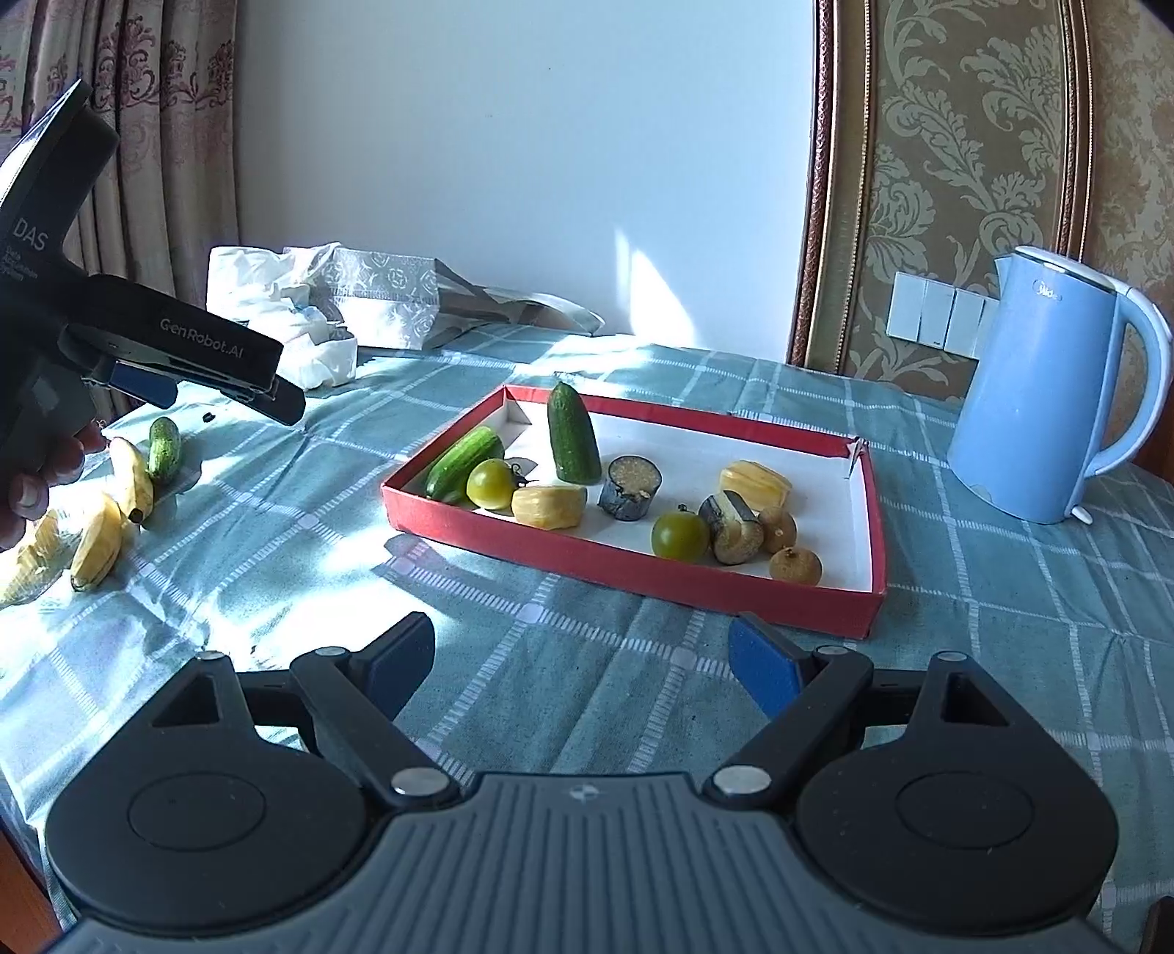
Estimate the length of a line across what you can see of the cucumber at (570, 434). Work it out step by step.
Real span ≈ 3.1 cm
Edge pixels: (550, 438), (593, 430)
Span in the image = √((593 - 550)² + (438 - 430)²) = 44 px
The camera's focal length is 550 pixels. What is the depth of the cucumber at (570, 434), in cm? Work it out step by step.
Distance = focal length · real span / span in the image = 550 · 3.1 / 44 = 38.8 cm
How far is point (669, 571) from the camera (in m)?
0.290
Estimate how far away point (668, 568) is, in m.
0.289
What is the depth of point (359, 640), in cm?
27.9
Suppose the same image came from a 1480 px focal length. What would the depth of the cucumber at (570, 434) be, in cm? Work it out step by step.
Distance = focal length · real span / span in the image = 1480 · 3.1 / 44 = 104.3 cm
